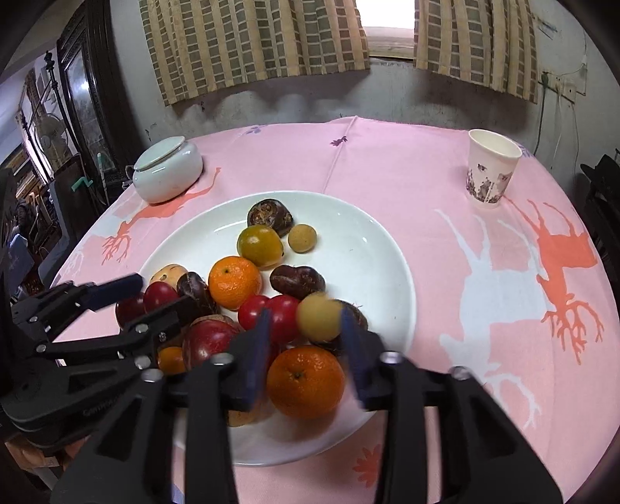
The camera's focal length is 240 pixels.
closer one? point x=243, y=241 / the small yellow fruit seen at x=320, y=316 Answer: the small yellow fruit seen at x=320, y=316
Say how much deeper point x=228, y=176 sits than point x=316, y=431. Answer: about 24.1 cm
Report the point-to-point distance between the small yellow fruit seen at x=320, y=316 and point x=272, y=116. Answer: about 100.0 cm
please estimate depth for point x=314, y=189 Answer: about 29.5 cm
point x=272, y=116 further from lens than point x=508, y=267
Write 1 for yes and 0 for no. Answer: 1
